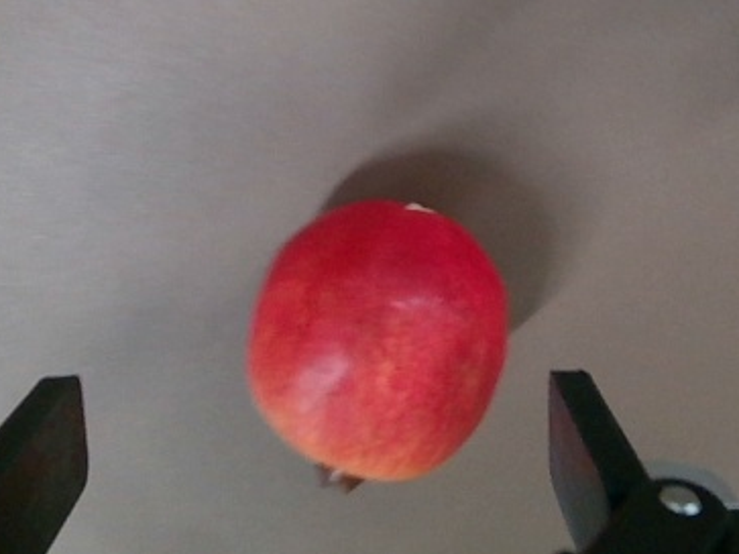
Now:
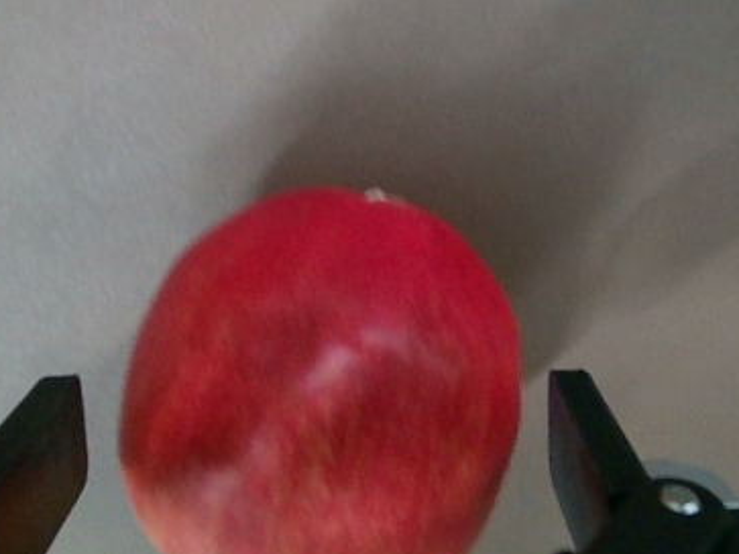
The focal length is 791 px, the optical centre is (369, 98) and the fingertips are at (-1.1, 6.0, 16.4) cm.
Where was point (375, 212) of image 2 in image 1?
[416, 220]
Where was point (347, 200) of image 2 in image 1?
[398, 211]
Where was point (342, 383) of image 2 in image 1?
[396, 330]
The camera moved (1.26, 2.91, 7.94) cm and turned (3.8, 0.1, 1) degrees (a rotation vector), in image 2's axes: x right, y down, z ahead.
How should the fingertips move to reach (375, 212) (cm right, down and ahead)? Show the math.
In image 1: (416, 220)
Lens distortion: small
Corrected for the turn = (416, 220) rotated by (-3.8, -0.1, -1) degrees = (418, 273)
Disparity in y = 273 − 212 = 61 px
Pixels from centre = 273 − 98 = 175 px
Depth = (focal length × move down − pixels from centre × move ahead) / disparity = (791 × 2.91 − 175 × 7.94) / 61 = (2301.81 − 1389.5) / 61 = 912.31 / 61 = 15.0 cm
Right of the camera = (x − centre x) × depth / focal length = (375 − 369) × 15.0 / 791 = 0.1 cm
Down from the camera = (y − centre y) × depth / focal length = (212 − 98) × 15.0 / 791 = 2.2 cm
Offset = (right, down, depth) − fingertips = (0.1, 2.2, 15.0) − (-1.1, 6.0, 16.4) = (1.2, -3.8, -1.4) cm
Is that point where the fingertips would close? no
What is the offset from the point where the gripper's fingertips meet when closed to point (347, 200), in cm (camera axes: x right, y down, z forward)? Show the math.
In image 1: (398, 211)
Lens distortion: small
Corrected for the turn = (398, 211) rotated by (-3.8, -0.1, -1) degrees = (399, 265)
Disparity in y = 265 − 200 = 65 px
Pixels from centre = 265 − 98 = 167 px
Depth = (focal length × move down − pixels from centre × move ahead) / disparity = (791 × 2.91 − 167 × 7.94) / 65 = (2301.81 − 1325.98) / 65 = 975.83 / 65 = 15.0 cm
Right of the camera = (x − centre x) × depth / focal length = (347 − 369) × 15.0 / 791 = -0.4 cm
Down from the camera = (y − centre y) × depth / focal length = (200 − 98) × 15.0 / 791 = 1.9 cm
Offset = (right, down, depth) − fingertips = (-0.4, 1.9, 15.0) − (-1.1, 6.0, 16.4) = (0.7, -4.1, -1.4) cm
Is that point where the fingertips would close? no
